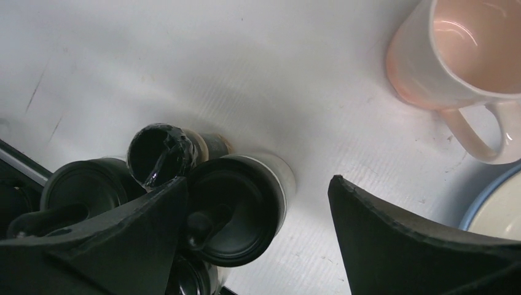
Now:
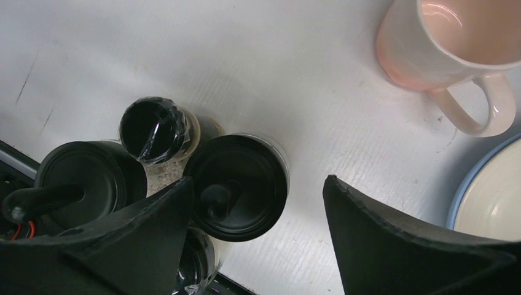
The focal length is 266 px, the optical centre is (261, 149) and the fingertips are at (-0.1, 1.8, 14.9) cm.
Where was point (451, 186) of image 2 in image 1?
[460, 207]
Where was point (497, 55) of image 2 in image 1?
[510, 83]
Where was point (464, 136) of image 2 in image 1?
[475, 159]
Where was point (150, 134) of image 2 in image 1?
[157, 162]
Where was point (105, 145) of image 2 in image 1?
[110, 165]
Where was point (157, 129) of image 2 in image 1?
[164, 158]
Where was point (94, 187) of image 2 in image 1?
[98, 206]
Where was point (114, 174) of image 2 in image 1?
[118, 193]
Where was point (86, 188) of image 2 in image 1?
[90, 207]
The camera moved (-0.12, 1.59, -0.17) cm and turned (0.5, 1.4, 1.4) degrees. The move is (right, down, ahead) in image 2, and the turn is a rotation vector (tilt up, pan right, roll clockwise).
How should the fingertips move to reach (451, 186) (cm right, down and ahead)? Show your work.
Same point in image 1: (460, 207)
Lens distortion: small
Without the rotation = (460, 207) rotated by (-0.5, -1.4, -1.4) degrees = (452, 204)
Shift in y = 204 - 186 = 18 px
Pixels from centre = 204 - 149 = 55 px
Depth = (focal length * move down - pixels from centre * move ahead) / shift = (266 * 1.59 - 55 * (-0.17)) / 18 = (422.94 - (-9.35)) / 18 = 432.29 / 18 = 24.0 cm
Right of the camera ~ 17.4 cm
Down from the camera ~ 3.3 cm
From the fingertips = (right, down, depth) - fingertips = (17.4, 3.3, 24.0) - (-0.1, 1.8, 14.9) = (17.5, 1.5, 9.1) cm
Between the fingers? no
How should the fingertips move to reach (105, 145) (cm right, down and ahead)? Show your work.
Same point in image 1: (110, 165)
Lens distortion: small
Without the rotation = (110, 165) rotated by (-0.5, -1.4, -1.4) degrees = (102, 171)
Shift in y = 171 - 145 = 26 px
Pixels from centre = 171 - 149 = 22 px
Depth = (focal length * move down - pixels from centre * move ahead) / shift = (266 * 1.59 - 22 * (-0.17)) / 26 = (422.94 - (-3.74)) / 26 = 426.68 / 26 = 16.4 cm
Right of the camera = (x - centre x) * depth / focal length = (105 - 261) * 16.4 / 266 = -9.6 cm
Down from the camera = (y - centre y) * depth / focal length = (145 - 149) * 16.4 / 266 = -0.2 cm
From the fingertips = (right, down, depth) - fingertips = (-9.6, -0.2, 16.4) - (-0.1, 1.8, 14.9) = (-9.5, -2.0, 1.5) cm
Between the fingers? no
